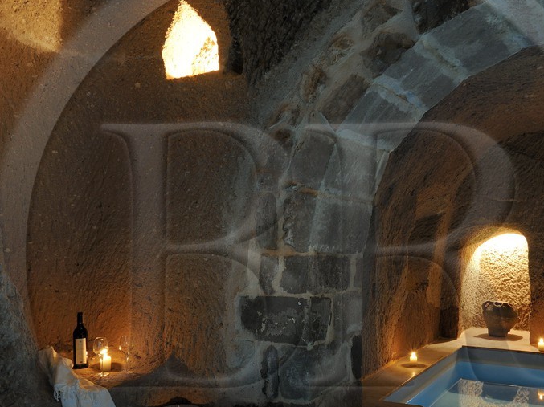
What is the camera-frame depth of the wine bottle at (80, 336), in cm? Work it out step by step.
Edges: (80, 311), (80, 368)
True size across the line of sight ≈ 31.8 cm
Apparent size = 368 − 311 = 57 px
Focal length ≈ 570 px
Distance from the camera = focal length × true size ÷ apparent size = 570 × 31.8 ÷ 57 = 318.0 cm
